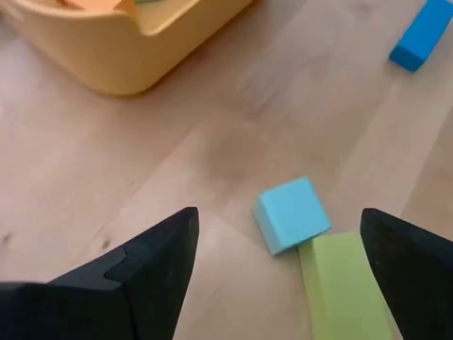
1. Where would you grab the pale green block at (346,302), its left or right side, to pull it in toward the middle of the image?
left
2. If this picture were rotated 90 degrees clockwise, which of the light-blue cube at (290,212) or the pale green block at (346,302) would be further left?
the pale green block
